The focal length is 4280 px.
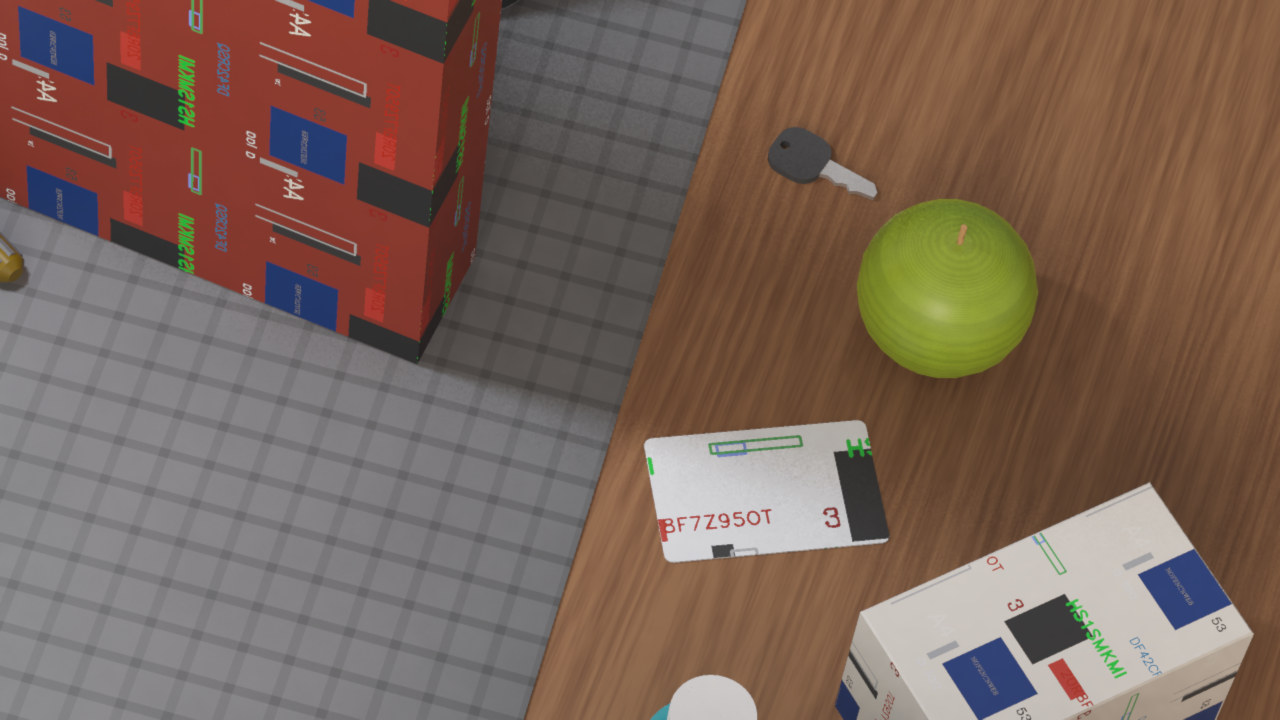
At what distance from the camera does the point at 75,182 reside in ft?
5.323

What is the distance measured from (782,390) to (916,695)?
18.7 centimetres

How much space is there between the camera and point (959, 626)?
1.508 meters

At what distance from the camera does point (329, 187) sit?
1.556m

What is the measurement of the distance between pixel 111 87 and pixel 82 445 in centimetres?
13.7

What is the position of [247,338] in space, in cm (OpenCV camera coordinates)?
(-14.9, -0.8, 162.9)

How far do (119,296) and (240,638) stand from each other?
6.12 inches

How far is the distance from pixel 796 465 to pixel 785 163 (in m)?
0.138

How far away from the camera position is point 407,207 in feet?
5.072

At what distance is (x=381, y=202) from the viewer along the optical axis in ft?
5.085

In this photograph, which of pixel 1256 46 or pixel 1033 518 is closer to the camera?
pixel 1033 518

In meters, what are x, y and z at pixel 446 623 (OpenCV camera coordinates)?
(-0.071, 0.097, 1.571)

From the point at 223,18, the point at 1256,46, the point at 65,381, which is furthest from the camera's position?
the point at 1256,46

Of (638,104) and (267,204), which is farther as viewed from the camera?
(638,104)

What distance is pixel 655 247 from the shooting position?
1.669 m

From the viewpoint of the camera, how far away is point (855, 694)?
1.544 metres

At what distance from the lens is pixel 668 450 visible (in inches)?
63.77

